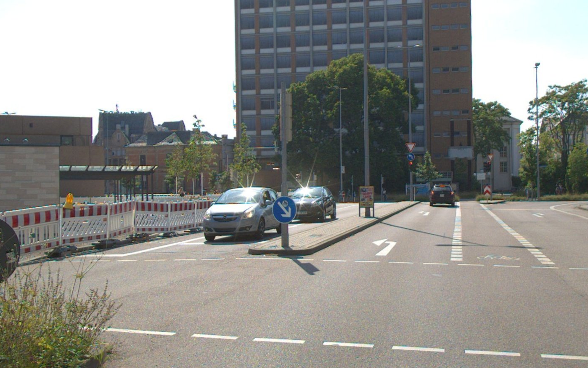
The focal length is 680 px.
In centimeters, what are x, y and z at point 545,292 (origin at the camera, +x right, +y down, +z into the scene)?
(366, 149, 974)

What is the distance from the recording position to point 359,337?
23.0 feet

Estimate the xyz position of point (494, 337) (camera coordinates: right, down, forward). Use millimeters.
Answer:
(2061, 1499, 6899)

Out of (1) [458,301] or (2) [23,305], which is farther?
(1) [458,301]

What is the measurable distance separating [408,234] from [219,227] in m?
5.81

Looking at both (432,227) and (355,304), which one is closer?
(355,304)

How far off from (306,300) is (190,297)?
1.60 meters

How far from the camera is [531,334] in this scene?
7.01 m

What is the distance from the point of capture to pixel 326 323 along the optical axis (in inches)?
296

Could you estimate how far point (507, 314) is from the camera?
810cm

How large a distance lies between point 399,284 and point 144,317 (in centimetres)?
443

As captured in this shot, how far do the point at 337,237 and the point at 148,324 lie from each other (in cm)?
1104

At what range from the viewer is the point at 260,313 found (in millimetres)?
8273

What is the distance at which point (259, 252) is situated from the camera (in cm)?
1514

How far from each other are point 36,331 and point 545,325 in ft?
17.2

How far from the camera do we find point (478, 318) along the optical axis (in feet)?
25.8

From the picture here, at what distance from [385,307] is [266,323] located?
177 cm

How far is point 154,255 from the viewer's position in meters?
15.9

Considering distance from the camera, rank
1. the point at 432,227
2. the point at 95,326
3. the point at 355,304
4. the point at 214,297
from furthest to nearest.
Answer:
the point at 432,227
the point at 214,297
the point at 355,304
the point at 95,326

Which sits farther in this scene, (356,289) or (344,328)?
(356,289)

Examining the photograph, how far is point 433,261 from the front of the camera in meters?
13.4

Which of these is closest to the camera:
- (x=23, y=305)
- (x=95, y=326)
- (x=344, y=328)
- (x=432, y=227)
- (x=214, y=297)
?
(x=23, y=305)

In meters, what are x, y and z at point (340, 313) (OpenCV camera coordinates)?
(0.56, 1.49, 8.18)
